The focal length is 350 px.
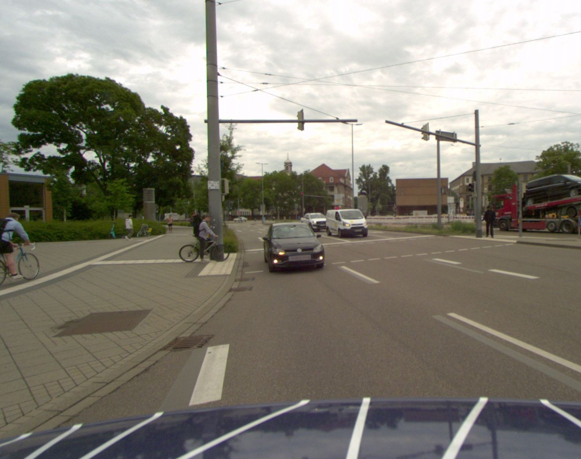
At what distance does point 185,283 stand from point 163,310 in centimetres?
301

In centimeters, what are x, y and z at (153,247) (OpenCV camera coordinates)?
(-706, 97, 2119)

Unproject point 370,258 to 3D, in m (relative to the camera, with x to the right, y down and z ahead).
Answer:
(3.20, 1.14, 13.03)

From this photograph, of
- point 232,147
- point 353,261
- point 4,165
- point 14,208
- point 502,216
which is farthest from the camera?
point 4,165

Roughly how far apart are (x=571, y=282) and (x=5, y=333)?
414 inches

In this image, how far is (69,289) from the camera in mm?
9729

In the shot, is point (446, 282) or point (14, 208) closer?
point (446, 282)

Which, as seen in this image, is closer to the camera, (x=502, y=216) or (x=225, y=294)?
(x=225, y=294)

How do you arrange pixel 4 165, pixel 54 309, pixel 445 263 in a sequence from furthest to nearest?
1. pixel 4 165
2. pixel 445 263
3. pixel 54 309

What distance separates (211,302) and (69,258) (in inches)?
424

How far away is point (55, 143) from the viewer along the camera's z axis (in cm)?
5752

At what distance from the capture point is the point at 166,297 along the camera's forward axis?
28.0 feet

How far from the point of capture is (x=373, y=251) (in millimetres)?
15131

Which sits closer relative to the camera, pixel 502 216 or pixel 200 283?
pixel 200 283

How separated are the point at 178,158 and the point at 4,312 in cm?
4463

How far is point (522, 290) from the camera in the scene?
6.39 metres

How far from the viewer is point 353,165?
131ft

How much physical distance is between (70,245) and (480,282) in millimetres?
23645

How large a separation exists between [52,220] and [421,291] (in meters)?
34.9

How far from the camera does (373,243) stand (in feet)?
61.3

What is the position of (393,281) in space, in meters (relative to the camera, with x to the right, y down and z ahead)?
(2.66, 1.33, 8.41)

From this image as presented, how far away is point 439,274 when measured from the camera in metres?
8.96

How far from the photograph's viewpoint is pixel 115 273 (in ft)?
39.4
